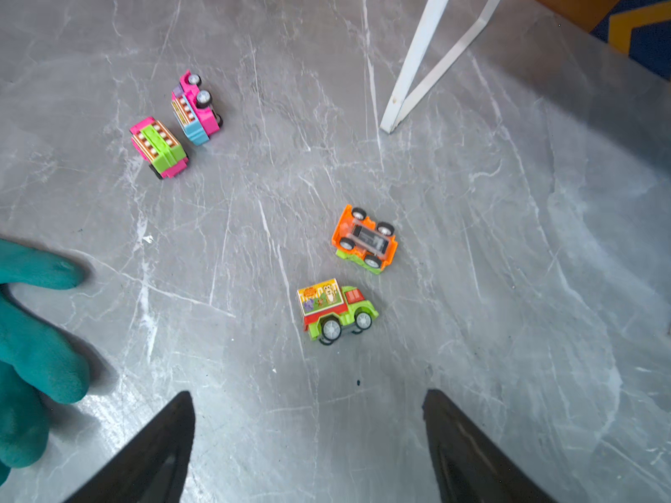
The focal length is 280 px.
Of the two, the orange car at pixel (368, 239) and the grey marble worktop at pixel (505, 261), the farther is the grey marble worktop.
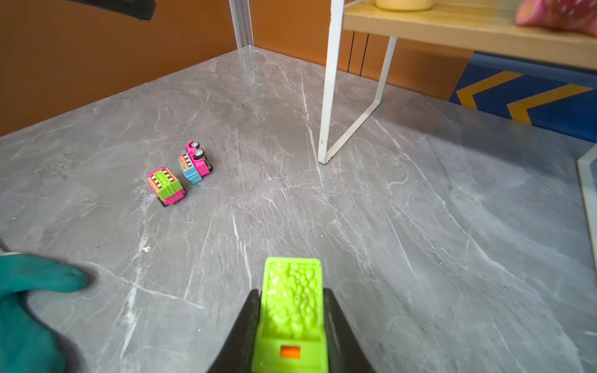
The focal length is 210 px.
Of the two, the lime-green toy car at pixel (292, 307) and point (70, 22), the farther is point (70, 22).
